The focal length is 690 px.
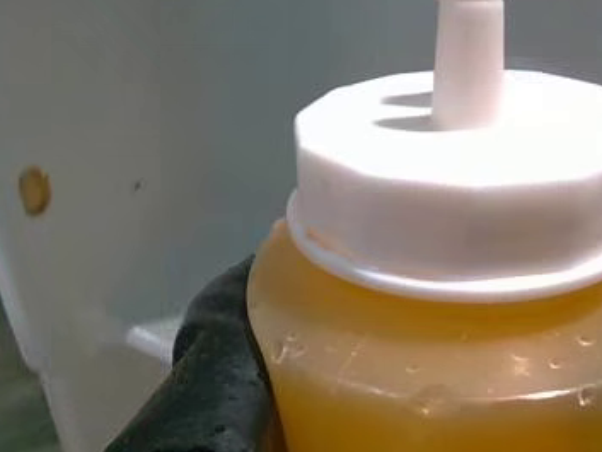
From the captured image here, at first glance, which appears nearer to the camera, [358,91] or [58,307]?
[358,91]

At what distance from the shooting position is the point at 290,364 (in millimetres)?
62

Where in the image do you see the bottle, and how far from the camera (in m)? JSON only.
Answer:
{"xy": [468, 430], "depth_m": 0.054}

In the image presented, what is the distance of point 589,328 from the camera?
58 mm

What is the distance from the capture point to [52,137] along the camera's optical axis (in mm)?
196

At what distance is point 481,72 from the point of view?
6.1cm

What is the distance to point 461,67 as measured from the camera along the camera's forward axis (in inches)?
2.39

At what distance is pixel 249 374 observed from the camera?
0.210ft

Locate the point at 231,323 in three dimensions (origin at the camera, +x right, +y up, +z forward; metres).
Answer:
(-0.007, -0.010, 0.069)

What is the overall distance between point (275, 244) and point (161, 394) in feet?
0.065

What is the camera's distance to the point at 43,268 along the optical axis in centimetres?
21.3

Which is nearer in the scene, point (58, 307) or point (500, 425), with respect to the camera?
point (500, 425)

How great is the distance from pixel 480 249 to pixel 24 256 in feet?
0.585

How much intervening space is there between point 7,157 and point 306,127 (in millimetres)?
144

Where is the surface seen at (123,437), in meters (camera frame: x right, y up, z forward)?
(-0.015, -0.019, 0.061)

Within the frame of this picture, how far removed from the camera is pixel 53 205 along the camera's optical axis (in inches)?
8.08
